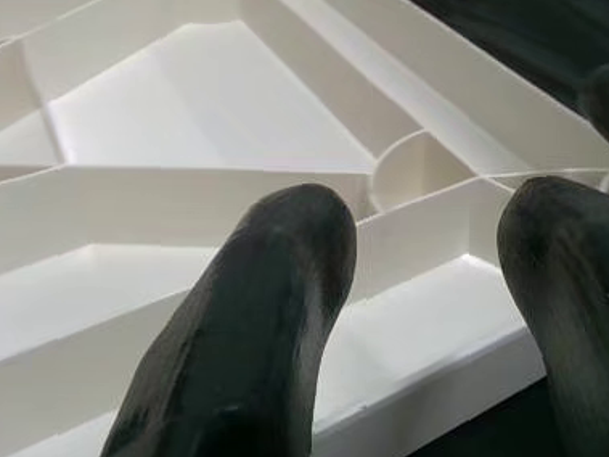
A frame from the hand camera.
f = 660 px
Q1. I need to know which is nearer the camera, the ribbed underside at (175,97) or point (476,163).
A1. point (476,163)

Q2. Point (344,163) from point (476,163), distance (meters)? Just the number.
A2. 0.047

Q3. Seen from the camera, which is farther off, point (453,193) or point (330,238)?
A3. point (453,193)

Q4. What distance separates point (344,163) from the camera (meters)? Just the number.
A4. 0.227

Q5. please estimate depth for point (513,41)
In meters, please. Just the number.
A5. 0.292

Q6. I'd like the distance from the camera to point (40,115). In meters, please. Just the number.
A6. 0.255

Q7. what's the real distance the ribbed underside at (175,97) to point (330,238)
In meters, please. Just the number.
A7. 0.192

